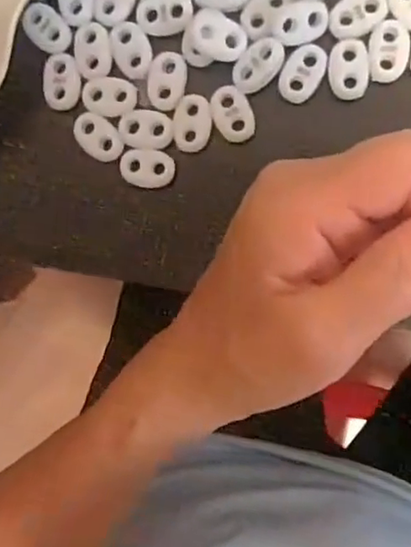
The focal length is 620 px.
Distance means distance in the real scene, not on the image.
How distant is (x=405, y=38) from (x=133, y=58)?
0.348ft

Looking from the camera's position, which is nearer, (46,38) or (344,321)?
(344,321)

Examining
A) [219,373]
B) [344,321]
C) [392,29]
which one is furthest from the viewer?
[392,29]

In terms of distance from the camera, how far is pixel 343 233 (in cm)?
17.8

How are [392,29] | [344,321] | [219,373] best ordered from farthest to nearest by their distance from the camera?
[392,29] > [219,373] > [344,321]

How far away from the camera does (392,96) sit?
0.25 metres

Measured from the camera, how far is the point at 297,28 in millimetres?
243

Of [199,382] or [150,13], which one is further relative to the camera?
[150,13]

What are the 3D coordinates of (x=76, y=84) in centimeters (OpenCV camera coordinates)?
(-5.3, -7.7, 25.7)

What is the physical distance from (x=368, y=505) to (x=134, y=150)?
0.23m

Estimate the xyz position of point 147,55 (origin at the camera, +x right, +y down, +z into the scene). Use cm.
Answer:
(-2.4, -8.7, 25.3)

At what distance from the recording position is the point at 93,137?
25.6cm

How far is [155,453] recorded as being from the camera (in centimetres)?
22.0

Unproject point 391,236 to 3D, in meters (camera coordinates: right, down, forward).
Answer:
(0.053, -0.010, 0.178)

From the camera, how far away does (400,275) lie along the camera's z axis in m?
0.17

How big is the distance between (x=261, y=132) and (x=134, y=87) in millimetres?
55

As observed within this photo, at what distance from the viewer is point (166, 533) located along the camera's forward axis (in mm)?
295

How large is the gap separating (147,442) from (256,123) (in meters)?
0.13

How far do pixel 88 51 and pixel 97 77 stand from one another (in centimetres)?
1.1

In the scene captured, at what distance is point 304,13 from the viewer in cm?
24.3

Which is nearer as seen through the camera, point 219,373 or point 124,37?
point 219,373

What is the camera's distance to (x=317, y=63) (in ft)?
0.80
